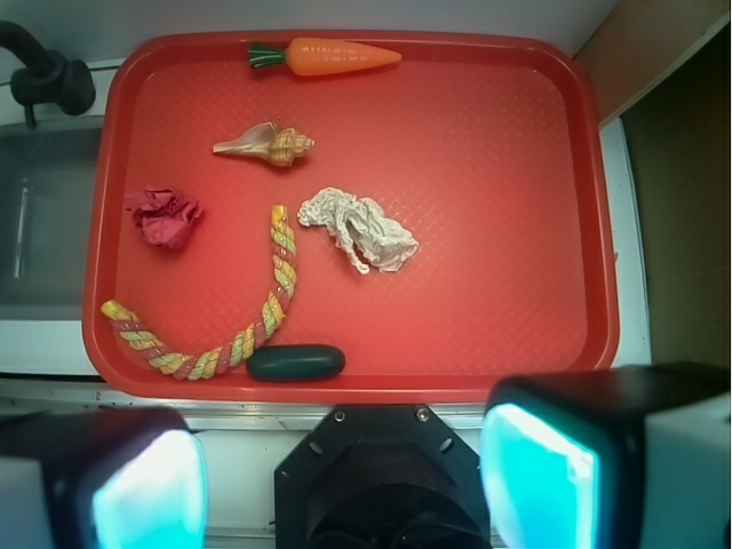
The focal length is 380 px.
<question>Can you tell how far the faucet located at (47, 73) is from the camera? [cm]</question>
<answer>28.0 centimetres</answer>
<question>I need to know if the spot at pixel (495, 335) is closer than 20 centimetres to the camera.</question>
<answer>no</answer>
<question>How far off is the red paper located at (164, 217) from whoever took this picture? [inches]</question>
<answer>11.1 inches</answer>
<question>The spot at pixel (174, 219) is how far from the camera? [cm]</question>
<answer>28.3 centimetres</answer>
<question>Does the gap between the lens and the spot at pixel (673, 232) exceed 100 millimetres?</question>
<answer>yes</answer>
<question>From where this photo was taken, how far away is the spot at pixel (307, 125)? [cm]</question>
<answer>30.9 centimetres</answer>
